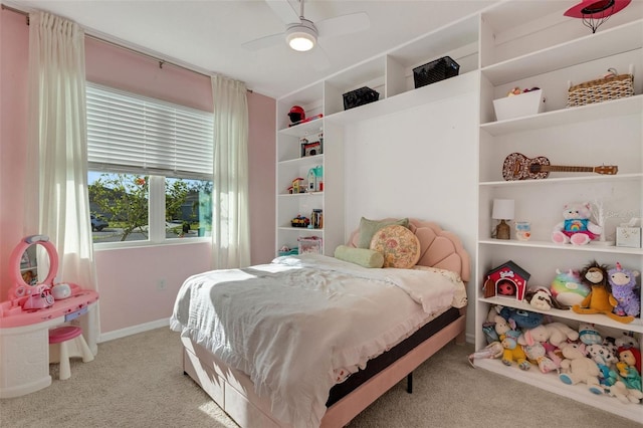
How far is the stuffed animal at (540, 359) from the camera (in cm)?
209.0
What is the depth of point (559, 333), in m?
2.059
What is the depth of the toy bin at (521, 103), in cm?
218.9
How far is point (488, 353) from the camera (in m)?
2.229
